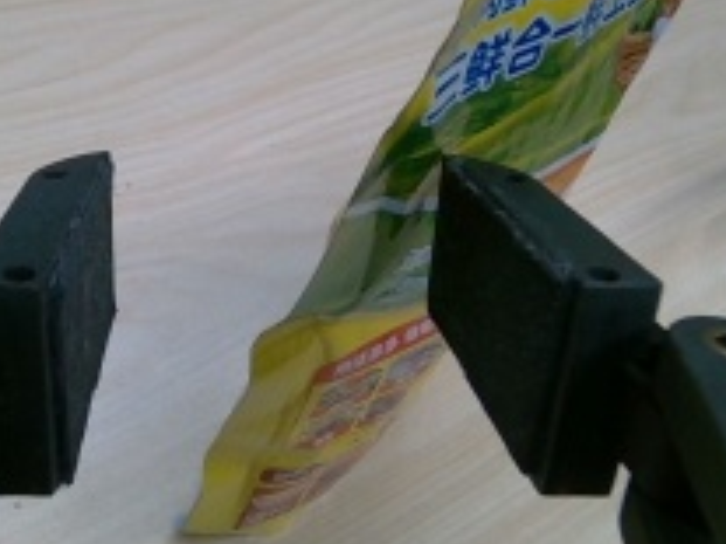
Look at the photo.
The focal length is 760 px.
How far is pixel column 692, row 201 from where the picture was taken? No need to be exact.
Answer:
375 mm
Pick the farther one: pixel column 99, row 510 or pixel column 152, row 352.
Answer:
Pixel column 152, row 352
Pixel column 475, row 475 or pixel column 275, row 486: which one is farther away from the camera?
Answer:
Pixel column 475, row 475
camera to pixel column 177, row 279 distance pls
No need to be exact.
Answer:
252 mm
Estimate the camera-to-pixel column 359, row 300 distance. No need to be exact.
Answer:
117 mm
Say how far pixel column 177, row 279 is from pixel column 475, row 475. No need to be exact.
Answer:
113 mm
